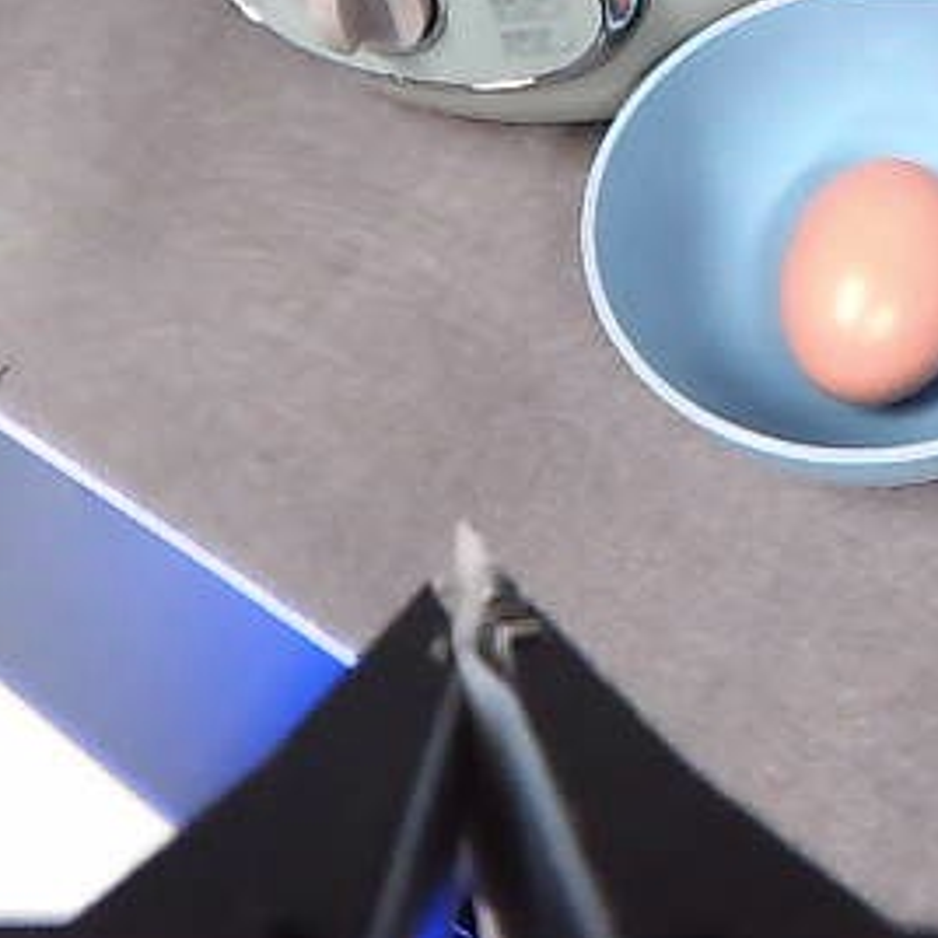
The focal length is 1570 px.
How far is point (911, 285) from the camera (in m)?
0.34
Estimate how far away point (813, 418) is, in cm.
36.2
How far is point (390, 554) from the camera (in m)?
0.39
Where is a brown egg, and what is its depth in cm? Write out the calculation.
Location: (883, 278)
Edge pixels: (859, 400), (900, 158)
Span in the image = √((900 − 859)² + (400 − 158)²) = 245 px
True span ≈ 5.6 cm
Distance = focal length × true span / span in the image = 1570 × 5.6 / 245 = 35.9 cm
